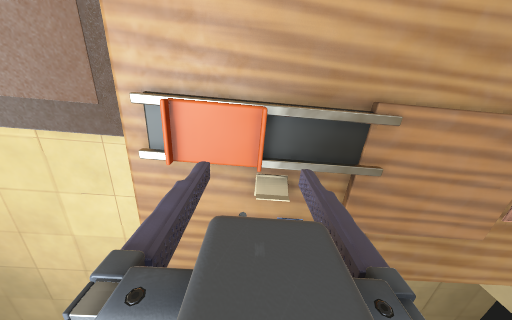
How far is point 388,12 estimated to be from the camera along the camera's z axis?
0.26 m

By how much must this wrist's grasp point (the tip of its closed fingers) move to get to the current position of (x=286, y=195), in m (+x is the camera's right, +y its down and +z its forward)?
(0.055, 0.051, 0.162)

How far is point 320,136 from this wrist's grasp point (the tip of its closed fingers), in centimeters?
18.9

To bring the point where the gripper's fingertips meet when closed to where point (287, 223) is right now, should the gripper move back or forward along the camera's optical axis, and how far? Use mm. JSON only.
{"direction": "back", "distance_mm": 120}

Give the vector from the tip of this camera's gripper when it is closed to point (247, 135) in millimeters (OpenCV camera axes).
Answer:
(-13, -51, 121)

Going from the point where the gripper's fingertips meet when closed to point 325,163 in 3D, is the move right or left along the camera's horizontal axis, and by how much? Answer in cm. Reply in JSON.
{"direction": "right", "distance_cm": 12.1}

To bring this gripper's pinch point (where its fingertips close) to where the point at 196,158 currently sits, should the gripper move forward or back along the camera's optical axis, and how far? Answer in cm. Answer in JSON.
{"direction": "forward", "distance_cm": 13.4}

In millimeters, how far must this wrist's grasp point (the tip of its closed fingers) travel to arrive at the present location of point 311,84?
203

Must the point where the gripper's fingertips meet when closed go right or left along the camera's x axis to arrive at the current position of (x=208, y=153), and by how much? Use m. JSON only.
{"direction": "left", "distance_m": 0.076}

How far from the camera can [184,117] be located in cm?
27.8

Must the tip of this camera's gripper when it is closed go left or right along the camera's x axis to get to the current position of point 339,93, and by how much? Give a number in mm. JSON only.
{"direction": "right", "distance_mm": 135}

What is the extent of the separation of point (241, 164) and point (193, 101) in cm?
12.0

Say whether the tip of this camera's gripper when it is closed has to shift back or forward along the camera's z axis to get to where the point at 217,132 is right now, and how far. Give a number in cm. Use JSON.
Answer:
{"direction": "forward", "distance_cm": 11.8}

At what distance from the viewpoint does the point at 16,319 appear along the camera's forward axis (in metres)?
1.67

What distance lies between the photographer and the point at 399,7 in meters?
0.26

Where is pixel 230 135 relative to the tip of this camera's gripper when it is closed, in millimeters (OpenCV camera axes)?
(-39, -51, 120)

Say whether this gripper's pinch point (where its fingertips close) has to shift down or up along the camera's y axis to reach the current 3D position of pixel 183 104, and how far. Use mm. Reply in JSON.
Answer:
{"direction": "up", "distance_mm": 94}

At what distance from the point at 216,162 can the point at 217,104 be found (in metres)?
0.09

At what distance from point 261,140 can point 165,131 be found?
140mm

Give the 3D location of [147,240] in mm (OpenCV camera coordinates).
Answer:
(-45, 34, 78)
